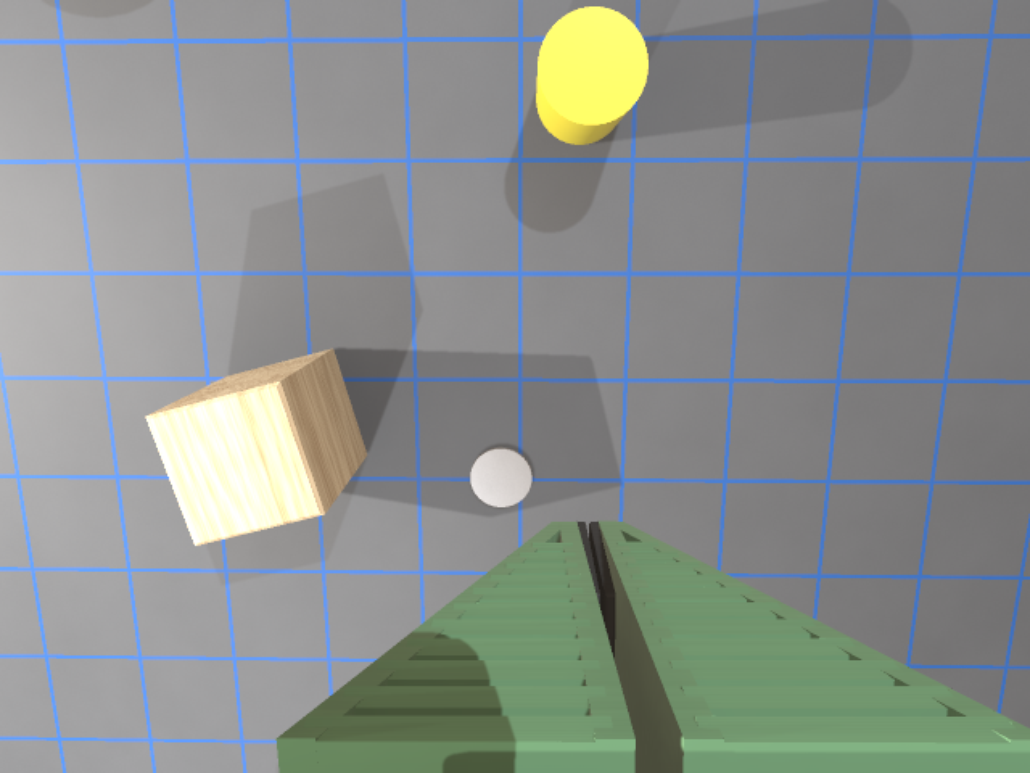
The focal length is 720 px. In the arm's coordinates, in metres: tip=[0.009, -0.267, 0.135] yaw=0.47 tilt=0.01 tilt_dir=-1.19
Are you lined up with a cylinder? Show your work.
Cylinder: pixel (589, 74)
Spot straight below the gripper: (556, 381)
Gap right in the image ≈ 0.008 m
Gap up in the image ≈ 0.101 m
Image right, in the arm's axes = (cos(yaw), sin(yaw)) = (cos(0.47), sin(0.47)) = (0.892, 0.453)
Image up, in the arm's axes = (-sin(yaw), cos(yaw)) = (-0.453, 0.892)
Move = gap right × image right + gap up × image up = 0.008 × (0.892, 0.453) + 0.101 × (-0.453, 0.892) = (-0.039, 0.094) m
Goal = tip + move = (0.009, -0.267) + (-0.039, 0.094) = (-0.030, -0.173) m
Distance to move = √((-0.039)² + 0.094²) = 0.102 m
Lined up (within 0.02 m)? 0.102 ≥ 0.02, so no
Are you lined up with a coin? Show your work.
Coin: pixel (501, 477)
Spot straight below the gripper: (556, 381)
Gap right in the image ≈ -0.022 m
Gap up in the image ≈ -0.039 m
Image right, in the arm's axes = (cos(yaw), sin(yaw)) = (cos(0.47), sin(0.47)) = (0.892, 0.453)
Image up, in the arm's axes = (-sin(yaw), cos(yaw)) = (-0.453, 0.892)
Move = gap right × image right + gap up × image up = -0.022 × (0.892, 0.453) + (-0.039) × (-0.453, 0.892) = (-0.002, -0.045) m
Goal = tip + move = (0.009, -0.267) + (-0.002, -0.045) = (0.007, -0.312) m
Distance to move = √((-0.002)² + (-0.045)²) = 0.045 m
Lined up (within 0.02 m)? 0.045 ≥ 0.02, so no
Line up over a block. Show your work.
Block: pixel (259, 446)
Spot straight below the gripper: (556, 381)
Gap right in the image ≈ -0.094 m
Gap up in the image ≈ -0.007 m
Image right, in the arm's axes = (cos(yaw), sin(yaw)) = (cos(0.47), sin(0.47)) = (0.892, 0.453)
Image up, in the arm's axes = (-sin(yaw), cos(yaw)) = (-0.453, 0.892)
Move = gap right × image right + gap up × image up = -0.094 × (0.892, 0.453) + (-0.007) × (-0.453, 0.892) = (-0.081, -0.049) m
Goal = tip + move = (0.009, -0.267) + (-0.081, -0.049) = (-0.072, -0.316) m
Distance to move = √((-0.081)² + (-0.049)²) = 0.095 m
Lined up already (within 0.02 m)? 0.095 ≥ 0.02, so no
